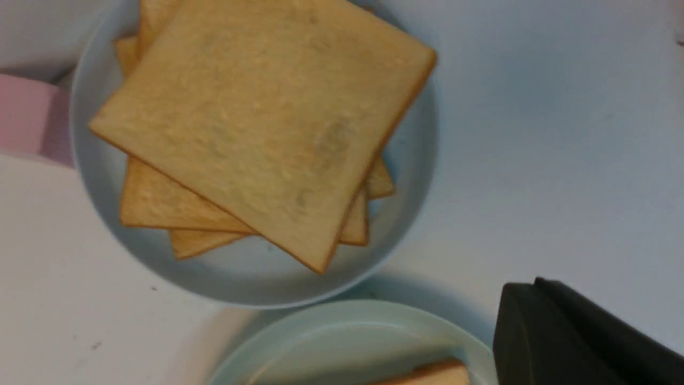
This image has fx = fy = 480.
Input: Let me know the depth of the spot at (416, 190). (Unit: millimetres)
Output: 256 mm.
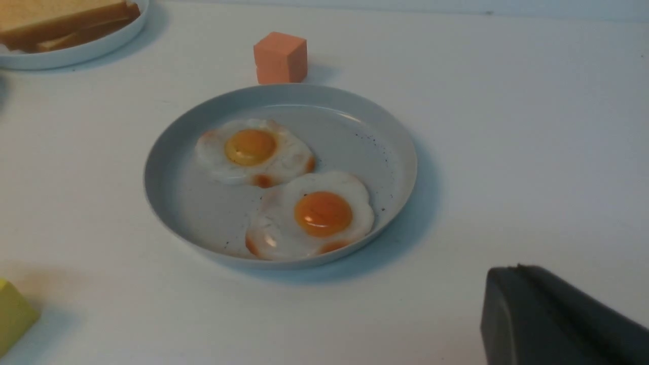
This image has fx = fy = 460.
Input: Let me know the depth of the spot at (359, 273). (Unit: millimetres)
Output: 275 mm.
